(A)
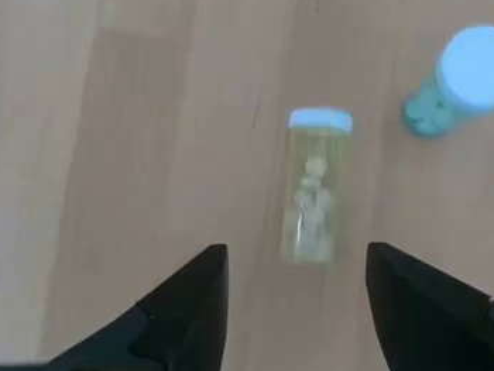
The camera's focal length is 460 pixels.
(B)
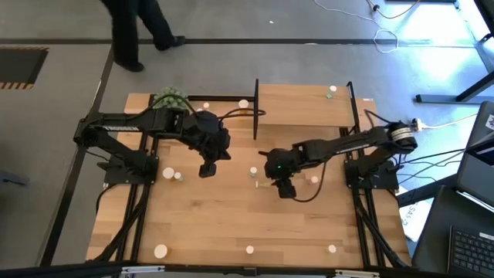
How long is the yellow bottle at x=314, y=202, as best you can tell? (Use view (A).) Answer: 0.068 meters.
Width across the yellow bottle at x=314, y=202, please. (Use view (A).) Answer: 0.025 meters.
